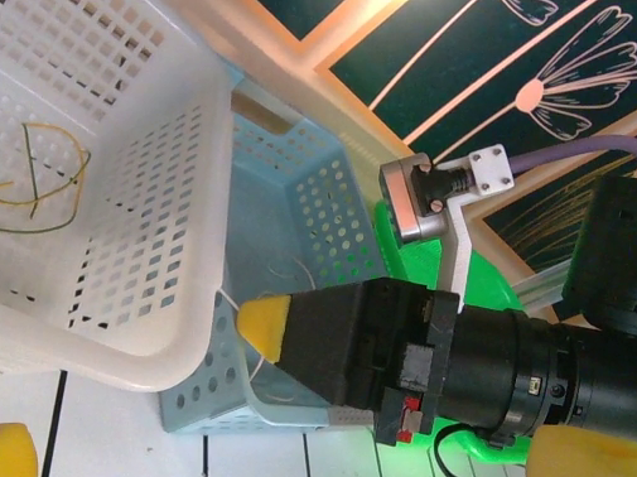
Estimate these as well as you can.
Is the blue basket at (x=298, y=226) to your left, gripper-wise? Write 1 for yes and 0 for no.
0

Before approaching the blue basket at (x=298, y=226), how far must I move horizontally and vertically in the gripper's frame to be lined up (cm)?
2.3 centimeters right, 12.1 centimeters down.

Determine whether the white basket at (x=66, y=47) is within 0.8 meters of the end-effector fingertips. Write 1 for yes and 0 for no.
1

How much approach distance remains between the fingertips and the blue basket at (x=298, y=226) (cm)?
41.9 centimeters.

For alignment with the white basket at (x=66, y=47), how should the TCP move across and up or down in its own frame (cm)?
14.1 centimeters left, 5.7 centimeters up.

